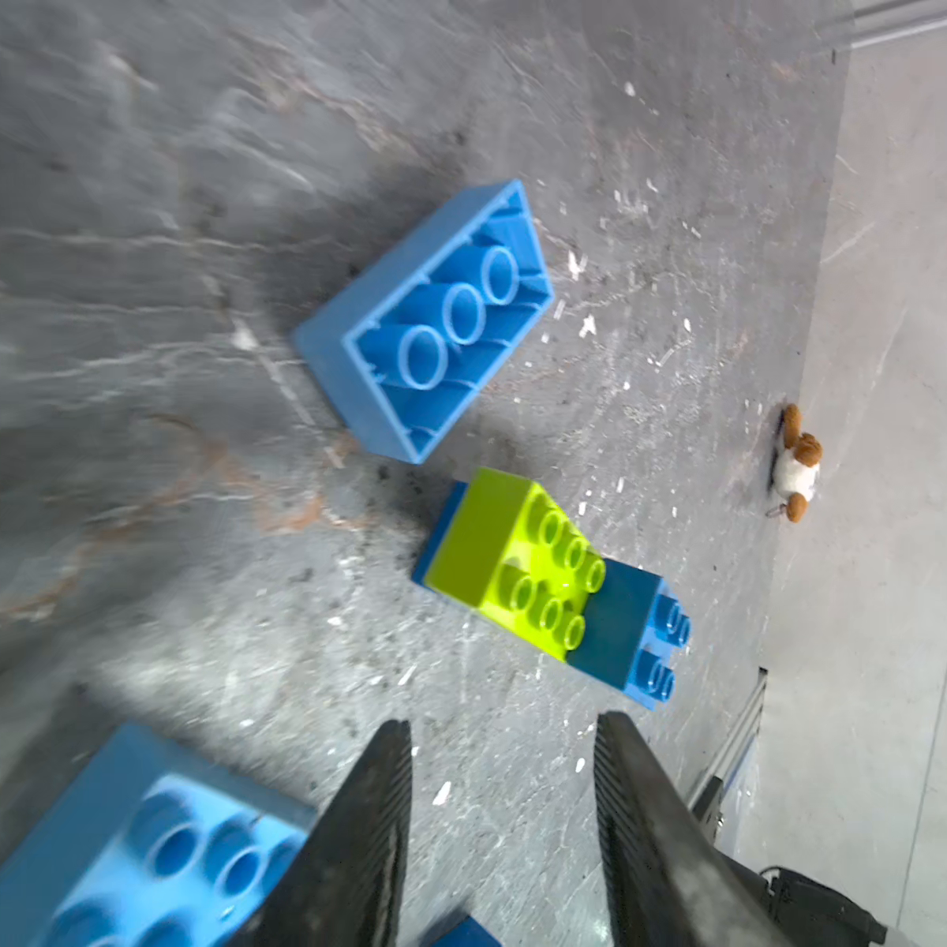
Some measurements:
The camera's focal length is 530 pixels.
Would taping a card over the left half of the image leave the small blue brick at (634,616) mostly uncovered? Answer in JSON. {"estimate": "yes"}
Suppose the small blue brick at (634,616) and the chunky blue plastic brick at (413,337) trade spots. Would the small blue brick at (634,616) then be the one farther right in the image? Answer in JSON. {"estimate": "no"}
